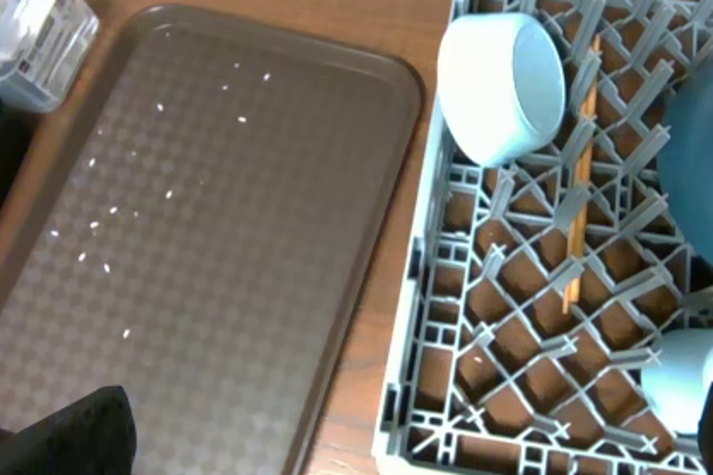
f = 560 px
The axial distance from the jaws to the chopstick at x=582, y=176 is 358 mm.
The left/right displacement of the chopstick at x=582, y=176 relative to the tool tip is 130 mm to the right.
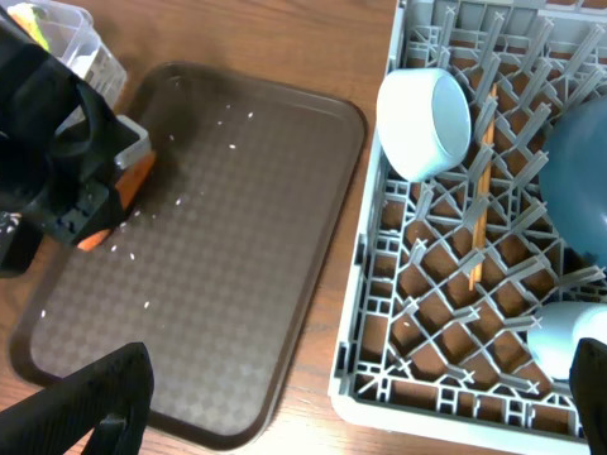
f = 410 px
The axial distance from the jaws to the chopstick is 359 mm.
The left/right displacement of the chopstick relative to the tool tip is 131 mm to the right.
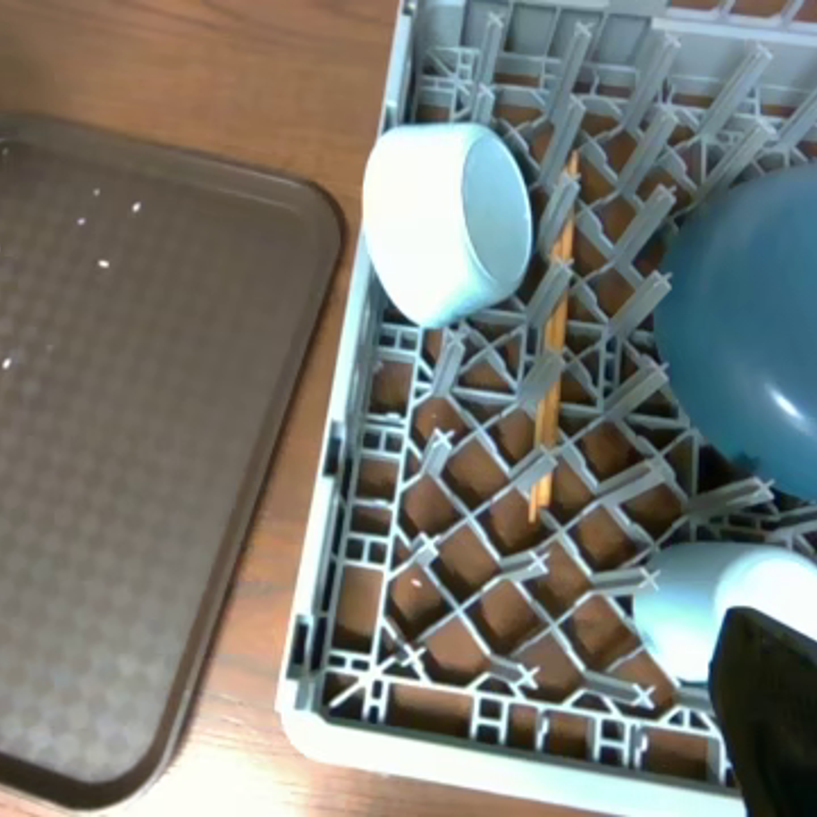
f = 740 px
The axial distance from the jaws to the dishwasher rack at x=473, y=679 is 243 mm.
The left/right displacement of the chopstick relative to the tool tip is 131 mm to the right.
